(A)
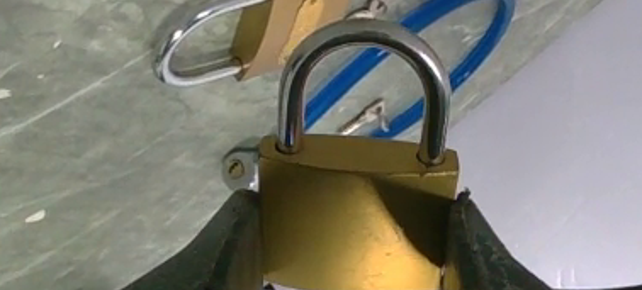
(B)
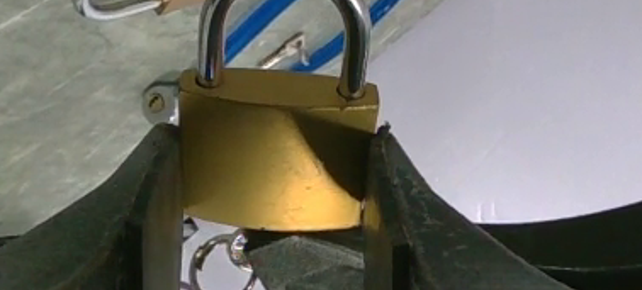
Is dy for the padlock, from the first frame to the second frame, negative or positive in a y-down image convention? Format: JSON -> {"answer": "negative"}
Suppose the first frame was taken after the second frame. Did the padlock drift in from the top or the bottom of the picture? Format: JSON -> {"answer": "the top"}
